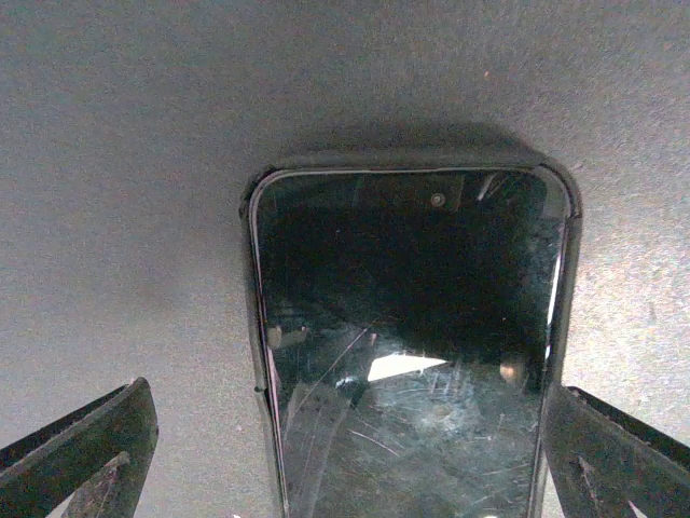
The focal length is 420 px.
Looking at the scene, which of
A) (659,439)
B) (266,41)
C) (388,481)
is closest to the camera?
(659,439)

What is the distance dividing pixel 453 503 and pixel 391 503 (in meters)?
0.02

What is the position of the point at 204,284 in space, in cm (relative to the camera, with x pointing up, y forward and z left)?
(-0.6, 11.7, 3.9)

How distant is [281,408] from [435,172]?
0.237 feet

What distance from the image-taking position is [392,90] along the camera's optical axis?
9.6 cm

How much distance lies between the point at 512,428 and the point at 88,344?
0.12 meters

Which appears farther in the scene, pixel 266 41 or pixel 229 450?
pixel 229 450

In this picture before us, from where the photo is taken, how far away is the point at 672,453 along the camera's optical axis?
0.218 feet

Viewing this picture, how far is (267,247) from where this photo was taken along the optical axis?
99mm

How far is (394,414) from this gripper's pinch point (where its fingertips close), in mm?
19

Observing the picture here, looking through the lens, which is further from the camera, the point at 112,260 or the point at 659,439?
the point at 112,260

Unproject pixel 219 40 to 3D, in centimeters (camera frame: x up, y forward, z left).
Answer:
(5.1, 9.6, 2.9)

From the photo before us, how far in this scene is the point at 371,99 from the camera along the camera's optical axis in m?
0.10

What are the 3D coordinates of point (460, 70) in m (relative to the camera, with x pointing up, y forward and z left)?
(0.042, 0.093, -0.025)

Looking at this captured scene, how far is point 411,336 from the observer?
4.00 inches

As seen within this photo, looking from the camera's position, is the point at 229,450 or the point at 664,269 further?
the point at 229,450

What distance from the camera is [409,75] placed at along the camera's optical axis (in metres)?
0.10

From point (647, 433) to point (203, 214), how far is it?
10.6cm

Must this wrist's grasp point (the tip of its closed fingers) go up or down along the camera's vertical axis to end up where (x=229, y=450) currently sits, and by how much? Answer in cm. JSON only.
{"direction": "down", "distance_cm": 2.8}

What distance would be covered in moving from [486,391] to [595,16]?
0.284ft

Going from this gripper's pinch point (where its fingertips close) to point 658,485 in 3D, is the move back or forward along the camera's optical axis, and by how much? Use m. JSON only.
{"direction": "back", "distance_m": 0.035}

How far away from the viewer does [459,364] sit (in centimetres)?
10.3

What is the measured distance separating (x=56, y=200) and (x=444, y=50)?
0.349ft

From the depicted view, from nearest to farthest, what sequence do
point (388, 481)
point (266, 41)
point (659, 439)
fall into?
point (659, 439)
point (266, 41)
point (388, 481)

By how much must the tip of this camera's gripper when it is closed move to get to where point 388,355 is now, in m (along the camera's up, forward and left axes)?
(0.010, 0.008, -0.010)

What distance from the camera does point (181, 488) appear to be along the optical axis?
0.14 meters

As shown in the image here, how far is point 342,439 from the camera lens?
0.11 meters
